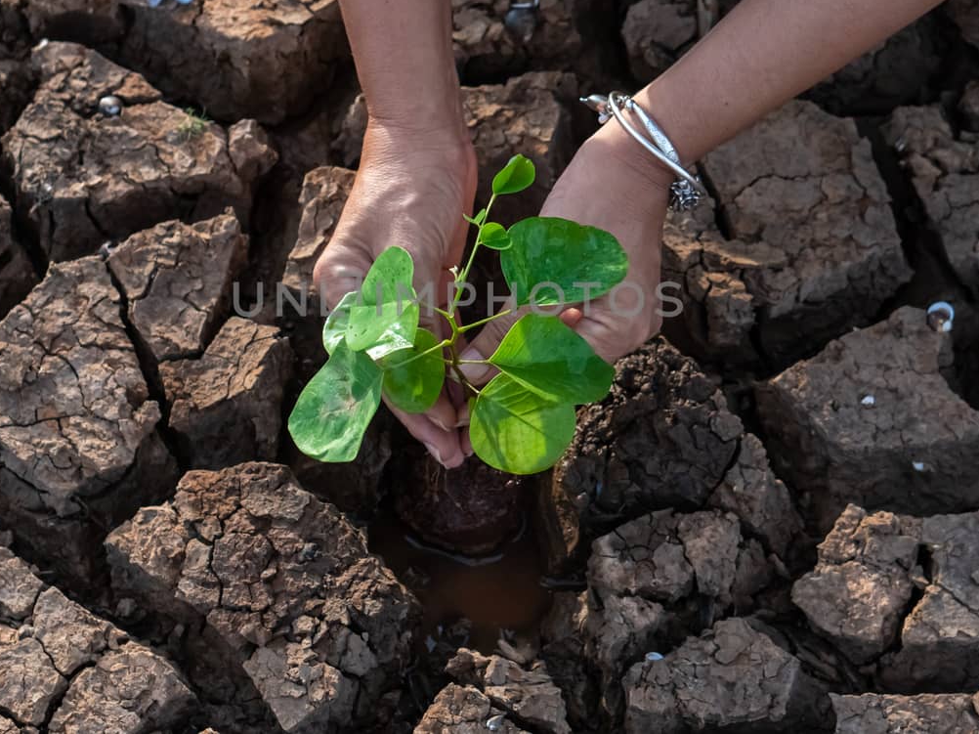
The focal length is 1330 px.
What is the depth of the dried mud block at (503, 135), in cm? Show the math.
Endpoints: (521, 74), (520, 219)
True size ≈ 24.4 cm
Apparent size = √((521 − 520)² + (219 − 74)²) = 145 px
Distance from the camera = focal length × true size ÷ apparent size = 1330 × 24.4 ÷ 145 = 223.8 cm
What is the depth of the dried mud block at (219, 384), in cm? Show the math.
Endpoints: (230, 317), (229, 466)
True size ≈ 23.0 cm
Apparent size = √((230 − 229)² + (466 − 317)²) = 149 px
Distance from the camera = focal length × true size ÷ apparent size = 1330 × 23.0 ÷ 149 = 205.3 cm
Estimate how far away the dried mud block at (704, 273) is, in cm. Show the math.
Endpoints: (707, 199), (713, 366)
True size ≈ 27.2 cm
Apparent size = √((713 − 707)² + (366 − 199)²) = 167 px
Distance from the camera = focal length × true size ÷ apparent size = 1330 × 27.2 ÷ 167 = 216.6 cm
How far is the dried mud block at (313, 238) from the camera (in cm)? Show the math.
Endpoints: (333, 166), (291, 292)
True size ≈ 21.7 cm
Apparent size = √((333 − 291)² + (292 − 166)²) = 133 px
Distance from the camera = focal length × true size ÷ apparent size = 1330 × 21.7 ÷ 133 = 217.0 cm
